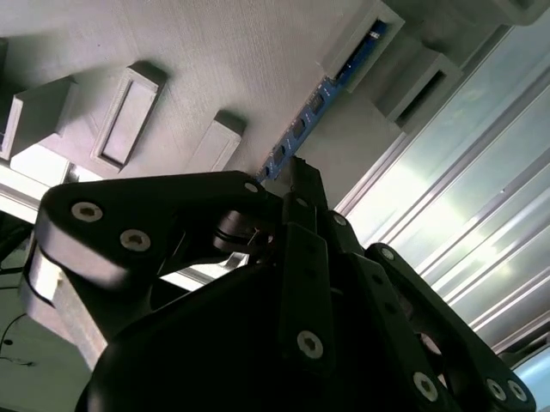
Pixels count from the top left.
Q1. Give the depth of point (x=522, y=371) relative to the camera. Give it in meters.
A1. Somewhere near 0.243 meters.

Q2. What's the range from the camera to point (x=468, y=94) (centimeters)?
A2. Its depth is about 18.0 centimeters.

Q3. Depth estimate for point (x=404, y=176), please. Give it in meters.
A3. Looks like 0.205 meters.

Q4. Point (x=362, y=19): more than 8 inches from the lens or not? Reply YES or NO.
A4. NO

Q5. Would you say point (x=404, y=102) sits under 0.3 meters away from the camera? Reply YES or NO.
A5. YES

